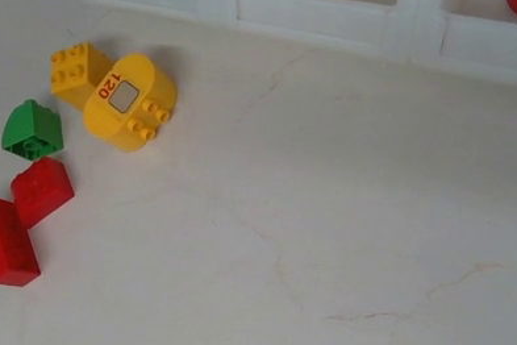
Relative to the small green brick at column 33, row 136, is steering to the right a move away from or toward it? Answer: away from
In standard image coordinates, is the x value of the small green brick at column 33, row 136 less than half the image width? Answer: yes
